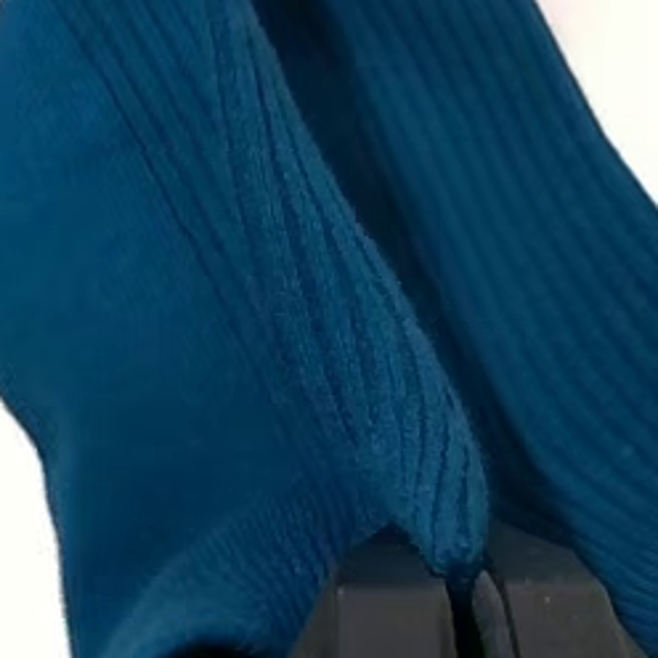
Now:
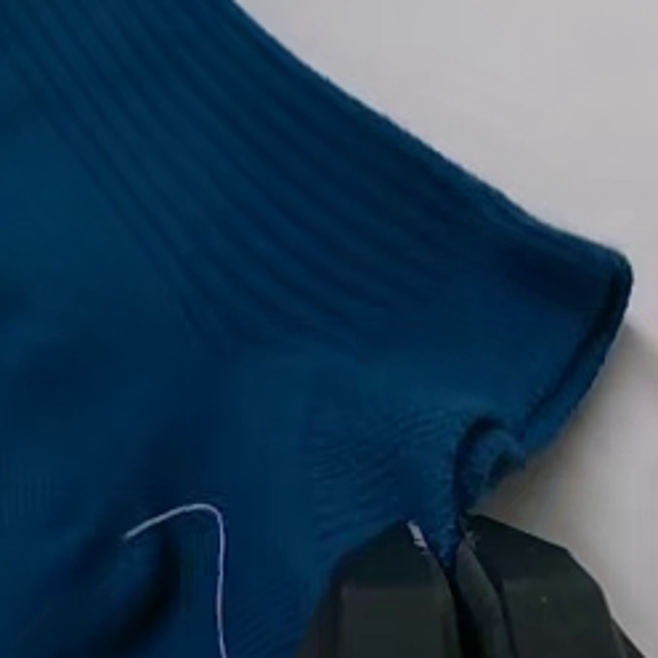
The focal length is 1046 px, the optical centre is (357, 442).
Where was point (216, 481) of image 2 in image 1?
hidden
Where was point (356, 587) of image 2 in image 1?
on the gripper
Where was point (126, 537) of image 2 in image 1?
hidden
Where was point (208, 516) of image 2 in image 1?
hidden
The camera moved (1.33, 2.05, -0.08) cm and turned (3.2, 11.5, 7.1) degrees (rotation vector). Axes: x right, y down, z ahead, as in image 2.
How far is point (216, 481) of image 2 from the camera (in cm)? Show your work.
Same point in image 1: hidden, so can't triangulate
Depth by eye: about 12.4 cm
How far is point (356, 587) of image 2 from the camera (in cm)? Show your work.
Same point in image 1: it moves with the camera, so can't triangulate
Depth by eye: about 7.6 cm
